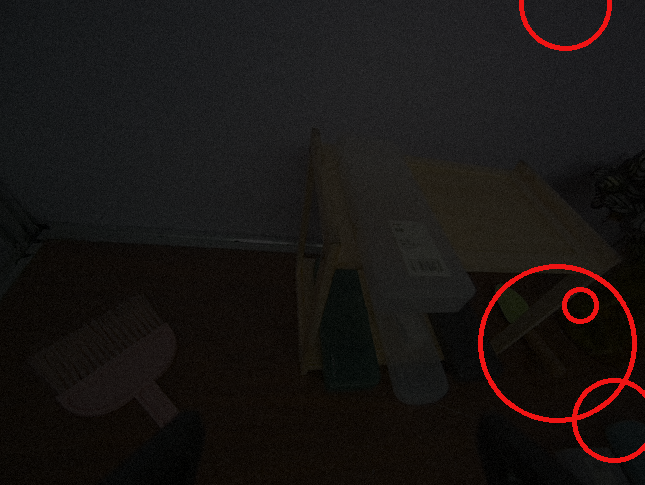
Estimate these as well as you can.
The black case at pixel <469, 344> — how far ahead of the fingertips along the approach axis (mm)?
About 240 mm.
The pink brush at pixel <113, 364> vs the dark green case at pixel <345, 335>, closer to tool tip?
I'd say the dark green case.
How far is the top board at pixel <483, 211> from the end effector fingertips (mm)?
Around 292 mm to the top board at pixel <483, 211>.
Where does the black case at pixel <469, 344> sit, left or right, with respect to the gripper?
From what I can see, right.
